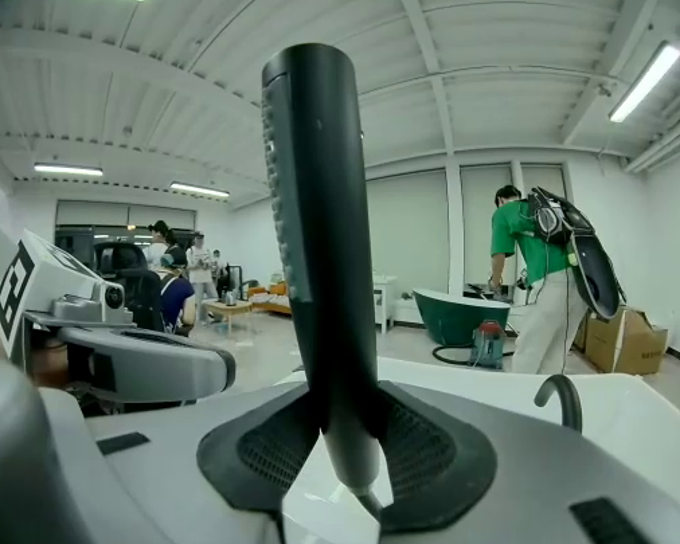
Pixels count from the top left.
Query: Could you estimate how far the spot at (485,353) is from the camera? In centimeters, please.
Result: 161.4 cm.
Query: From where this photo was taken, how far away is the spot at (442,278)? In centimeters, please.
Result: The camera is 296.9 cm from the spot at (442,278).
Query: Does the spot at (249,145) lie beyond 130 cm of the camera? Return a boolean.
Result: true
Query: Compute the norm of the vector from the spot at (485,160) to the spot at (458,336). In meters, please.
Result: approx 2.594 m
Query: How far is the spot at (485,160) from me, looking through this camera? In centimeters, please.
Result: 241.6 cm, roughly.
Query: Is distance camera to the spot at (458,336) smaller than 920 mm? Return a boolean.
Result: false
